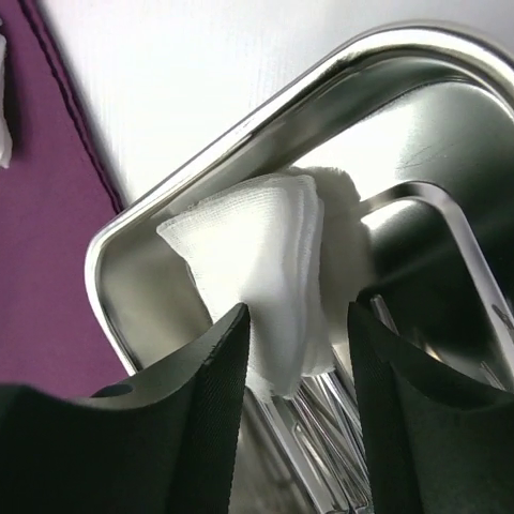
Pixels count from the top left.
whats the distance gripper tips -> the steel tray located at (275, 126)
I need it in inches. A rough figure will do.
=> 3 inches
